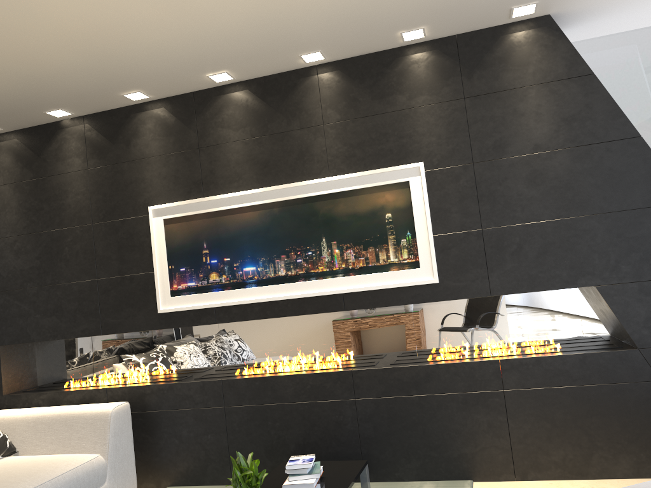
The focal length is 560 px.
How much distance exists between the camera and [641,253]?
339 cm

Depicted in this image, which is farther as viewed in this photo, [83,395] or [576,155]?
[83,395]

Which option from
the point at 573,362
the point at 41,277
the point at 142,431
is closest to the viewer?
the point at 573,362

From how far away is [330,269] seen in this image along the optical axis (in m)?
3.88

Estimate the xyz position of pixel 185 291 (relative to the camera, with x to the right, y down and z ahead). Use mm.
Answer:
(-1035, 350, 4164)

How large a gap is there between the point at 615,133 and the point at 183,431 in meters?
3.55

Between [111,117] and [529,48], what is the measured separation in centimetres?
309

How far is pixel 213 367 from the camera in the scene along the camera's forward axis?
4492 millimetres

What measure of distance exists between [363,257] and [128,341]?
2.22 m

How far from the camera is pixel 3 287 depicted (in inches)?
181

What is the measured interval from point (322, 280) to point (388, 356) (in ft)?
2.60

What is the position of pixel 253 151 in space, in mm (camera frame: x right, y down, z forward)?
(-517, -668, 4073)

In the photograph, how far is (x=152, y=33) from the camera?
3246 millimetres

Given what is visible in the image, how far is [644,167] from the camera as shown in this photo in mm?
3409

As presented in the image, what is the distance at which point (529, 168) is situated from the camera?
358 cm

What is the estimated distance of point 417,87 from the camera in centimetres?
379

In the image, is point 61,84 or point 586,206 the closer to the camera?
point 586,206

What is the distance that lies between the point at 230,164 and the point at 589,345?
2.76 metres

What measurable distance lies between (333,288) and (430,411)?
1025mm

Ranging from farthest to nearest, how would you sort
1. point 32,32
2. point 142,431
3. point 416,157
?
point 142,431
point 416,157
point 32,32

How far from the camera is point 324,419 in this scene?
12.7ft

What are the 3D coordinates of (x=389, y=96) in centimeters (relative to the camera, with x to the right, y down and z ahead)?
(43, -100, 383)
